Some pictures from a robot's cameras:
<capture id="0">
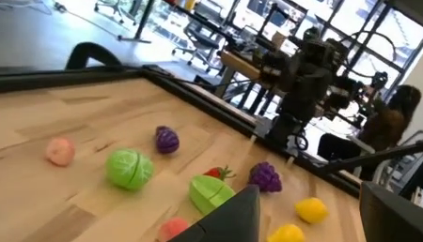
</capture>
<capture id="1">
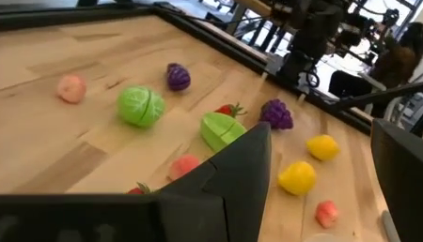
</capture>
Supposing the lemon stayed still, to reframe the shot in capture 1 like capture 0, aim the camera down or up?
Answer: Up
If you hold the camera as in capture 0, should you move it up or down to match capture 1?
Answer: Down
